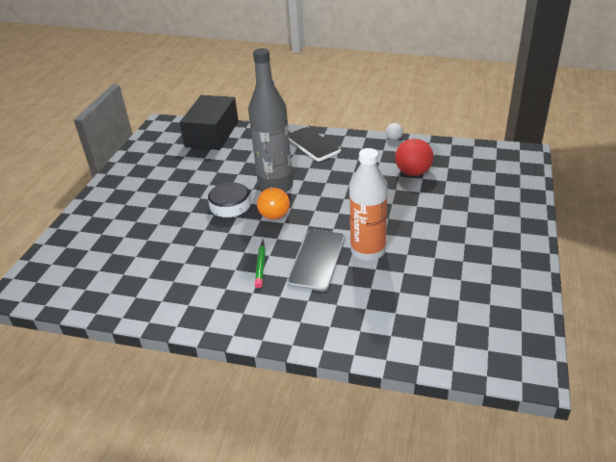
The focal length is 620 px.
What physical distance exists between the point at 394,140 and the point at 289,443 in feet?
3.040

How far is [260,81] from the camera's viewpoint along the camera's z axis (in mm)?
1182

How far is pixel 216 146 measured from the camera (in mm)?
1469

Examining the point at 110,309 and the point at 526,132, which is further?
the point at 526,132

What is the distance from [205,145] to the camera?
4.836 feet

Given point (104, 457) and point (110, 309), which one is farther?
point (104, 457)

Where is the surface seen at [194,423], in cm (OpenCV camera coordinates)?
(-33.8, 57.6, 186.1)

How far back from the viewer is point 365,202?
1.059 meters

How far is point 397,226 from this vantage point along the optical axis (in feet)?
3.977

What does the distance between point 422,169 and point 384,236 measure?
0.819ft

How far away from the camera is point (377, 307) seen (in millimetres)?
1048

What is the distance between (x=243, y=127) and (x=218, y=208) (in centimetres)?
37.0

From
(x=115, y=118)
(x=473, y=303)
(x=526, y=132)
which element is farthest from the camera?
(x=115, y=118)

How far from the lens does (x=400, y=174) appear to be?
53.18 inches

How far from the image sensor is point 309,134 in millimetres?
1491

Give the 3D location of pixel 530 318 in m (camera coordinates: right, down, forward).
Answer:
(0.362, 0.142, 1.009)

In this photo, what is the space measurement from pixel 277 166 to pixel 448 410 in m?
0.996
